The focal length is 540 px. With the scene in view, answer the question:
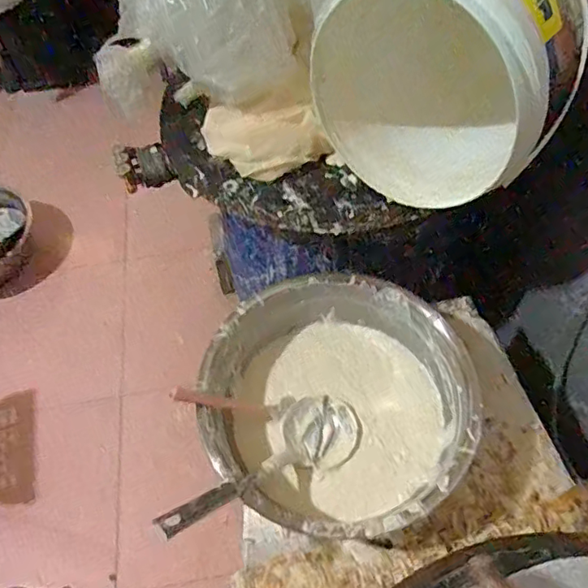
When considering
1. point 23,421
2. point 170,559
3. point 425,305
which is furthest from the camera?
point 23,421

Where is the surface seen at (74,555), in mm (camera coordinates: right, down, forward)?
(-542, 644, 1327)

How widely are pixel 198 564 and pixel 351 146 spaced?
1.049 metres

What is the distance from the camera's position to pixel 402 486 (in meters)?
0.763

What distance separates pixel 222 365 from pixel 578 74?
2.045 feet

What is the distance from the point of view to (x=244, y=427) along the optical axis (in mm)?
809

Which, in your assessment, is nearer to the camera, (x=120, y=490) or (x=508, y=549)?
(x=508, y=549)

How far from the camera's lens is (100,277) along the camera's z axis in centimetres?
181.3

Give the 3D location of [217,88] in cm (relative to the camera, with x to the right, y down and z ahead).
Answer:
(-12.6, -33.9, 88.6)

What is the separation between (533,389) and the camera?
1.046 m

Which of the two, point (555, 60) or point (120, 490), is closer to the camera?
point (555, 60)

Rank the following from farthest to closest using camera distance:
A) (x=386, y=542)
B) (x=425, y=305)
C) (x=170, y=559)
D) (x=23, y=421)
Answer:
(x=23, y=421), (x=170, y=559), (x=425, y=305), (x=386, y=542)

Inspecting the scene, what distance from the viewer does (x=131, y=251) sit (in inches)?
70.34

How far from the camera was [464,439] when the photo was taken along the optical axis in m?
0.721

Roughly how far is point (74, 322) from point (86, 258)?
218 mm

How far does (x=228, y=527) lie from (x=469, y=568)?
3.249 ft

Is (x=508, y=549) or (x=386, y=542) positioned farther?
(x=386, y=542)

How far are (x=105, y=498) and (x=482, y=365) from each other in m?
1.053

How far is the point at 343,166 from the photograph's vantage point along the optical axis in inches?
34.61

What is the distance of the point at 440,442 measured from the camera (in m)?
0.803

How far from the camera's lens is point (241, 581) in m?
0.732

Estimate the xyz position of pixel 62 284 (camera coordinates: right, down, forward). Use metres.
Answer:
(-0.792, -0.032, 1.844)

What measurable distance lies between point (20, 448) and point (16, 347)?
434mm
